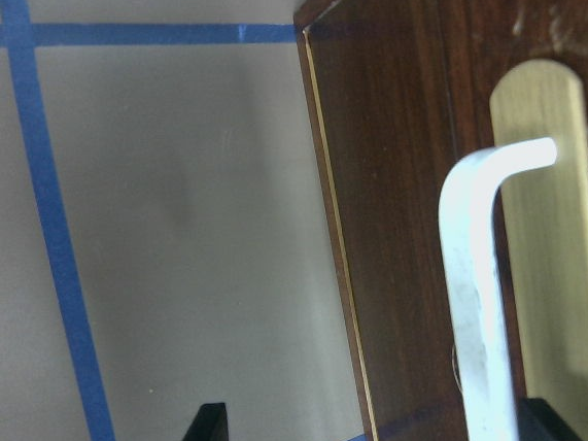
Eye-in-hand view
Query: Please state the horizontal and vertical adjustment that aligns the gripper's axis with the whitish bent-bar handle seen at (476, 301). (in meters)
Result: 0.025 m to the right, 0.046 m up.
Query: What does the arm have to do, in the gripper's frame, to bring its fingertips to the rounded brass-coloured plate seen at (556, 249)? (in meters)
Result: 0.050 m to the right, 0.058 m up, 0.021 m back.
